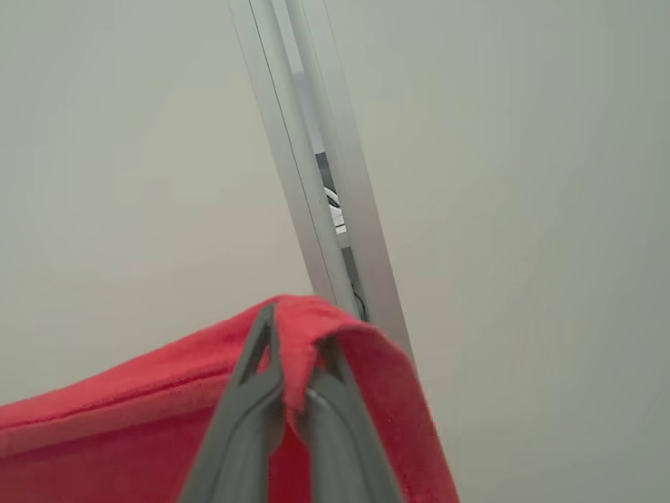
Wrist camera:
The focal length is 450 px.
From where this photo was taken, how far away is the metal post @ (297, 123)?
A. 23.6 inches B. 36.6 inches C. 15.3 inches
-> C
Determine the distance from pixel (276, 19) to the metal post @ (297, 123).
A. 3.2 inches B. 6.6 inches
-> A
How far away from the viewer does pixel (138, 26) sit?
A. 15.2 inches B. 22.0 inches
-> A
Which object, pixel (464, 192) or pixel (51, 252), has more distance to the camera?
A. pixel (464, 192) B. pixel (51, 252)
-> B
